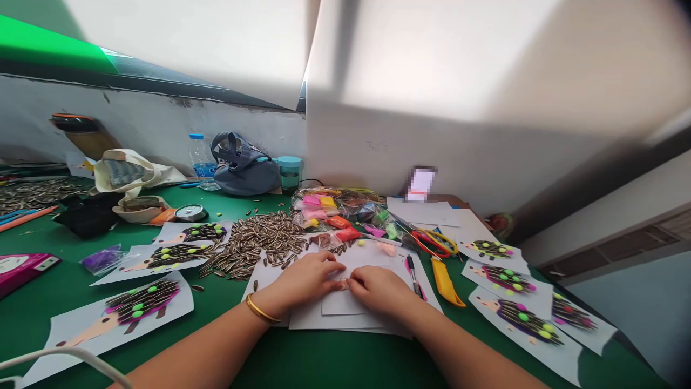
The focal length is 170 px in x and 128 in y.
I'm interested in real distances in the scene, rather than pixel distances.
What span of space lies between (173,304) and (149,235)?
243 millimetres

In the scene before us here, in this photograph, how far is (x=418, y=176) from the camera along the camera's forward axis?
0.612m

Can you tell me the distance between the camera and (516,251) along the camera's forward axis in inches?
17.19

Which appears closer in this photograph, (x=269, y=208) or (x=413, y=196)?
(x=269, y=208)

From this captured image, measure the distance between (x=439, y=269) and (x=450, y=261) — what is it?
0.068 meters

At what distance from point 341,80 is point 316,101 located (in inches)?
3.39

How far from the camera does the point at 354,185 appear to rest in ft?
2.178

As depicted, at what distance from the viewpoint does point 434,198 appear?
0.645 m

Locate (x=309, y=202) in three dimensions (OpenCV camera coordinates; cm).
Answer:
(-8.2, 1.8, 49.2)

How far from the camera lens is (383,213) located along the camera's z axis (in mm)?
509

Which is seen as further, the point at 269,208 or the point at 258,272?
the point at 269,208

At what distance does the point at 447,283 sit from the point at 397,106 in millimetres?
563

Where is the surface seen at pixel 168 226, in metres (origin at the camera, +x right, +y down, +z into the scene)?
(-0.405, 0.093, 0.411)

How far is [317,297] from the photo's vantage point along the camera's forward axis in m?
0.289

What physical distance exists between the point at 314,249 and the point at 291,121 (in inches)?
18.64

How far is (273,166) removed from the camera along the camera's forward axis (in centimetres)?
55.6

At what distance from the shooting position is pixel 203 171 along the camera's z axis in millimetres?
541

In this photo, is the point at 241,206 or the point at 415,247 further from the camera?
the point at 241,206

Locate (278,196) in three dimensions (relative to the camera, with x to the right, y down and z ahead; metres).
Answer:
(-0.214, -0.002, 0.610)

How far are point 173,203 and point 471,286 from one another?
0.829 meters

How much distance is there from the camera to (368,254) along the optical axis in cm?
41.4

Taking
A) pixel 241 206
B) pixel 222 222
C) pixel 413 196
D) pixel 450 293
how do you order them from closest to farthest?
1. pixel 450 293
2. pixel 222 222
3. pixel 241 206
4. pixel 413 196

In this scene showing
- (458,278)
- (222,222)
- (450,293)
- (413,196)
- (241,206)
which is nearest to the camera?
(450,293)
